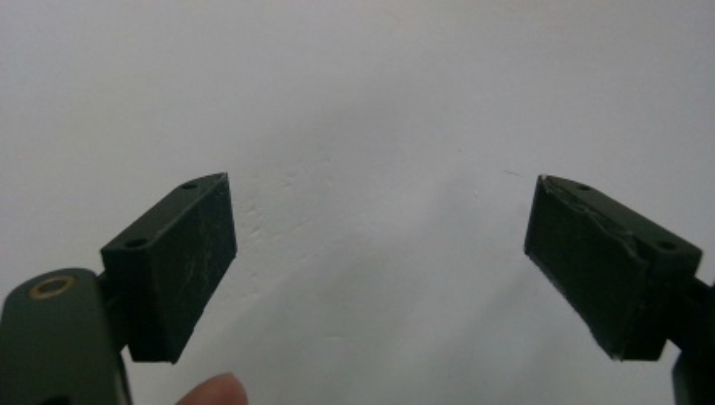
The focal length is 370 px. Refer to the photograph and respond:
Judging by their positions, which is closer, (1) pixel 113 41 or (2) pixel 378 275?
(2) pixel 378 275

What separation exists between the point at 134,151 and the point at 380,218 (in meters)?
0.117

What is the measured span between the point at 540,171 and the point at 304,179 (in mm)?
99

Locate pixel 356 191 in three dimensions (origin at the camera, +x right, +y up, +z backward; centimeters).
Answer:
(0.0, 0.5, -15.2)

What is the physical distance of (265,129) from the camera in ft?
0.550

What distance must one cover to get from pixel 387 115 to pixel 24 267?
163mm

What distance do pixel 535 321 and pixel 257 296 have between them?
10.1 centimetres

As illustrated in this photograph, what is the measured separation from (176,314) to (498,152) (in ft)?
0.444

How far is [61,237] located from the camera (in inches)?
5.93

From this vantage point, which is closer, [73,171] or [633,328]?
[633,328]

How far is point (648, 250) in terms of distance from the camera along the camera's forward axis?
2.56 inches

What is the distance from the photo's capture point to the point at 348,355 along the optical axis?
12.7cm

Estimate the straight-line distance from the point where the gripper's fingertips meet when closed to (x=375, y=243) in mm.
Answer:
34

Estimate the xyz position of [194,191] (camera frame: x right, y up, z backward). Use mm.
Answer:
(-39, 3, -86)

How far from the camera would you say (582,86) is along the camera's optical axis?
0.556ft

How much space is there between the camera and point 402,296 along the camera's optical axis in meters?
0.134

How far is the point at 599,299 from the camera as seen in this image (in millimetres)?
76

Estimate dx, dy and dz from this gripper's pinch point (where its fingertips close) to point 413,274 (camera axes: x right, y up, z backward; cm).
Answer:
(1.1, -2.5, -2.5)

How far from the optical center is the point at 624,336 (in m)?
0.070

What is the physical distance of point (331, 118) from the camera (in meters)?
0.168

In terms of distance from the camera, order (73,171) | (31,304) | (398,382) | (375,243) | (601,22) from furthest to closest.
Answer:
1. (601,22)
2. (73,171)
3. (375,243)
4. (398,382)
5. (31,304)

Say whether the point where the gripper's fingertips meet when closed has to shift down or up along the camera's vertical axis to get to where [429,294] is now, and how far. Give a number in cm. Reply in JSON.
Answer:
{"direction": "down", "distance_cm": 3.1}

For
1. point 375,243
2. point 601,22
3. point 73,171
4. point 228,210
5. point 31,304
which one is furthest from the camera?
point 601,22

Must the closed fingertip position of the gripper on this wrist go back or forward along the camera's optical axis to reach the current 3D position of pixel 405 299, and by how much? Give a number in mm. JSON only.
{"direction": "forward", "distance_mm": 22}

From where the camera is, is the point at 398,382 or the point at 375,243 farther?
the point at 375,243

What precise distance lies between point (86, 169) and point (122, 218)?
0.110 ft

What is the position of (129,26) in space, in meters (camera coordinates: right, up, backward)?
(-0.126, 0.098, -0.201)
